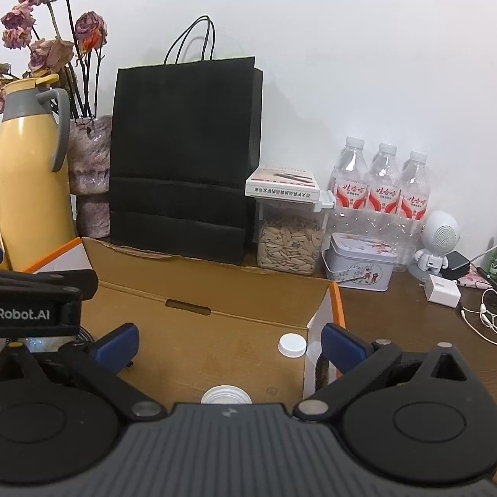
**Question:** will need to grip the smaller white cap at [292, 346], how wide is it
Measure in centimetres.
**Answer:** 3.0 cm.

**Question:** What's the distance from my viewpoint to the box at [356, 261] (centimetres)?
**Answer:** 40.3 cm.

**Question:** Say the depth of the smaller white cap at [292, 346]. Measure in centimetres.
**Answer:** 28.5 cm.

